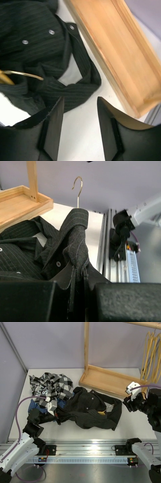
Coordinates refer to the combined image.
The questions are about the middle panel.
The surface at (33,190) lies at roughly 69.6 centimetres from the camera.
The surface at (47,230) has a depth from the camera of 51.3 centimetres.
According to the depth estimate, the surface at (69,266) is 11.2 centimetres from the camera.
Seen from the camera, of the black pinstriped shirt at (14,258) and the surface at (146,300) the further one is the black pinstriped shirt at (14,258).
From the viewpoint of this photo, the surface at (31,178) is 65.1 centimetres away.
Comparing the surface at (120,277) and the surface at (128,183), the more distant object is the surface at (128,183).
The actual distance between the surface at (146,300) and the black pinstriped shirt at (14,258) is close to 40.4 centimetres.
